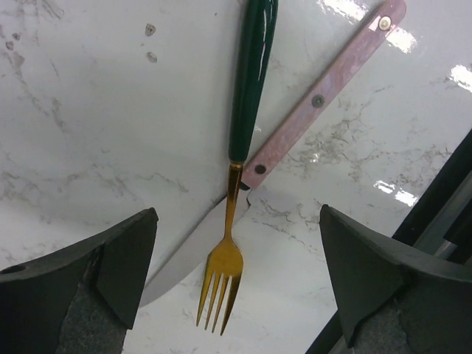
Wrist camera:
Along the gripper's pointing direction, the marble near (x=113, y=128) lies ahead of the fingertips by 3.6 centimetres.
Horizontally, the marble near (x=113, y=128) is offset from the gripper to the left.
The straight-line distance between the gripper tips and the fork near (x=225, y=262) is 4.9 centimetres.
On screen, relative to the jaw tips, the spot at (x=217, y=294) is lower.
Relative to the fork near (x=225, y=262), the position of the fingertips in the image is higher.
